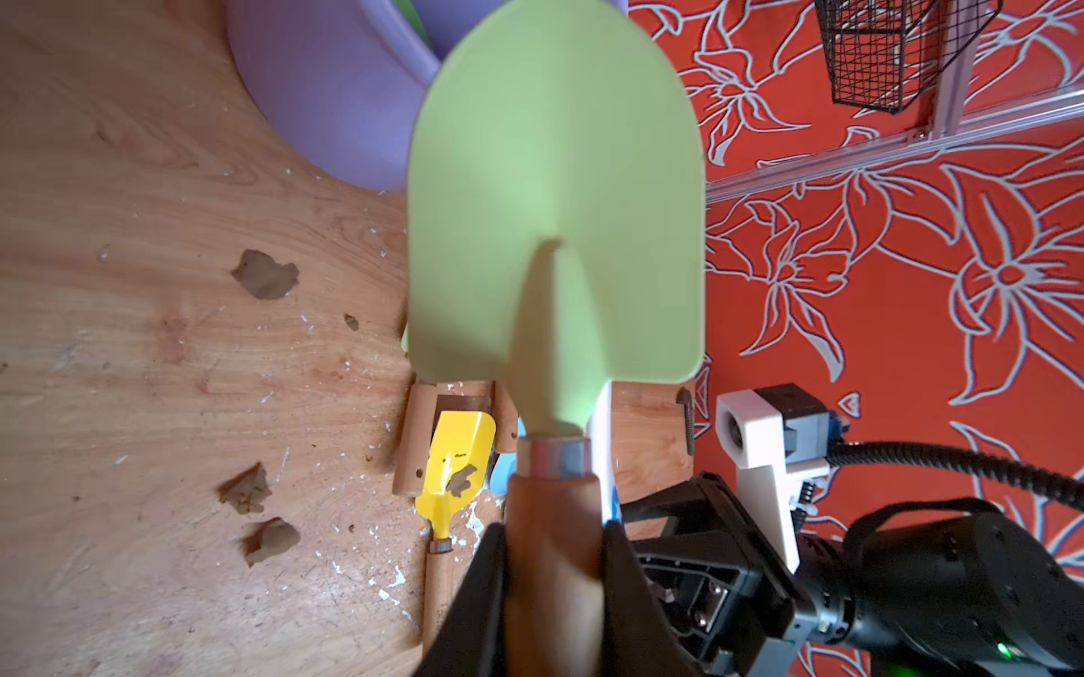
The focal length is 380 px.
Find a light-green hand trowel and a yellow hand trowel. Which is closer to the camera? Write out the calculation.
Light-green hand trowel: pixel (555, 172), depth ≈ 8.1 cm
Yellow hand trowel: pixel (464, 433), depth ≈ 34.3 cm
Depths: 8.1 < 34.3
Answer: light-green hand trowel
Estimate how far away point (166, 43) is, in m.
0.215
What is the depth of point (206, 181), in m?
0.226
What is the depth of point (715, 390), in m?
0.843
